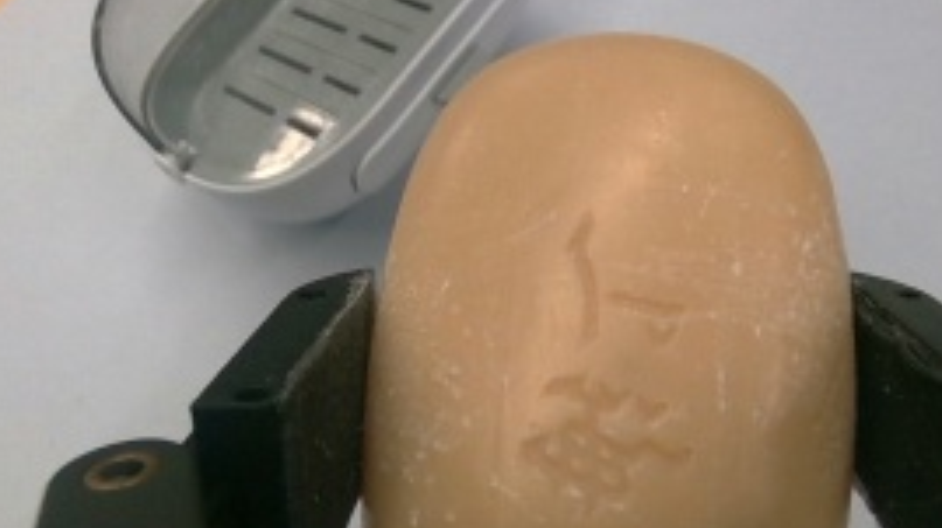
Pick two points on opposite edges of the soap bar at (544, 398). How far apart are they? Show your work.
Real span ≈ 5.9 cm
Edges: (369, 398), (852, 398)
Span in pixels = 852 - 369 = 483 px
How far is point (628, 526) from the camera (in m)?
0.079
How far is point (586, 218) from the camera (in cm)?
8.7
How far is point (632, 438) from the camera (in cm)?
8.0
